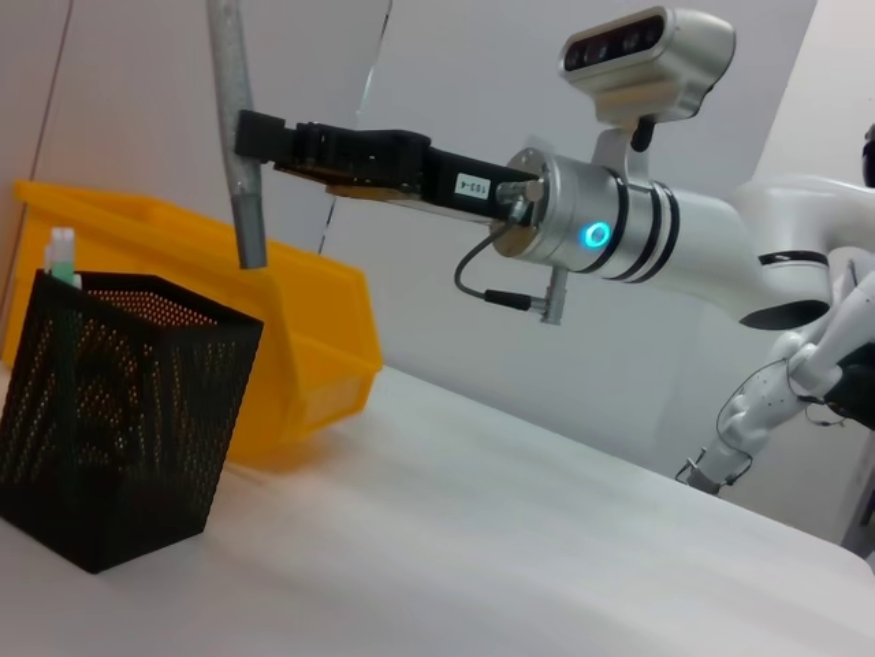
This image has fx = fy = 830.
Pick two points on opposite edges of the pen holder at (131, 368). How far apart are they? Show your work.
Actual size ≈ 14.0 cm
Edge pixels: (74, 561), (156, 277)
Size in the image = √((156 − 74)² + (561 − 277)²) = 296 px
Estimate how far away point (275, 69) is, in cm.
73.9
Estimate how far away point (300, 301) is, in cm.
61.1
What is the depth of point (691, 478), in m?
2.082
